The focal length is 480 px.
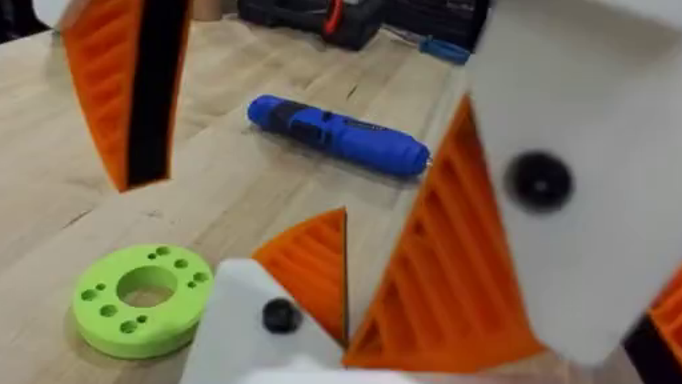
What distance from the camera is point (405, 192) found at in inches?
19.67

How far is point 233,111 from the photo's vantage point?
58.2 centimetres

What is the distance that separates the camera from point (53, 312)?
317 millimetres

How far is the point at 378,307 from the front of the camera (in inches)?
5.28

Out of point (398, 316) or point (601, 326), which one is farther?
point (398, 316)

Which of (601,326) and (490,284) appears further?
(490,284)

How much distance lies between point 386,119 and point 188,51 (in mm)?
310

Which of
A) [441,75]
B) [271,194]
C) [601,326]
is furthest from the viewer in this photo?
[441,75]

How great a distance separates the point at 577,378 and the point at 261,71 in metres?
0.541

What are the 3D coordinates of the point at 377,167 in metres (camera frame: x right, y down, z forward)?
(0.038, -0.025, 0.503)

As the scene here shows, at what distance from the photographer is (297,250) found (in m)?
0.186

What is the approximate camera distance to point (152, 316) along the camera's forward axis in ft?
0.991

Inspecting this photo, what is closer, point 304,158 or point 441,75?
point 304,158

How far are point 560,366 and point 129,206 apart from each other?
0.362 meters

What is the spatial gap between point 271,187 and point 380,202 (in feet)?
0.354

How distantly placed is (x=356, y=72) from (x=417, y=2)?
1.033 ft

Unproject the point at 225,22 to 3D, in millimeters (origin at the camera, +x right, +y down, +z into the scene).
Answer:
(-197, -291, 837)

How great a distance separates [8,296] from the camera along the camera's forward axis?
0.321 metres

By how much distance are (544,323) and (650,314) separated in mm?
108

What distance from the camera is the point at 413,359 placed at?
129 mm

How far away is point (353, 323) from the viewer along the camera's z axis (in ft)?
1.148

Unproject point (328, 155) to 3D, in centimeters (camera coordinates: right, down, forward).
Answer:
(-1.4, -4.0, 53.3)

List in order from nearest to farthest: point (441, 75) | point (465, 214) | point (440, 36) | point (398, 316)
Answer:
1. point (465, 214)
2. point (398, 316)
3. point (441, 75)
4. point (440, 36)
